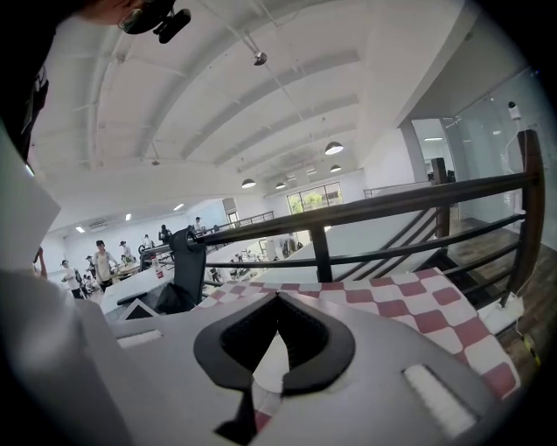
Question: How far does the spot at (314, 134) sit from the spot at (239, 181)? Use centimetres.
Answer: ~336.1cm

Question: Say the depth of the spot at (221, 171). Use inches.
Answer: ~179.5in

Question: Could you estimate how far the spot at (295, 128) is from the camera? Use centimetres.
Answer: ~357.0cm

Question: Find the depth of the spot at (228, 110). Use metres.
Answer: ~2.495m

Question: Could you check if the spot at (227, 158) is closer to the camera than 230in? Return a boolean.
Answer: True

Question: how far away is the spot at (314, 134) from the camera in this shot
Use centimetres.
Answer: ~394.6cm

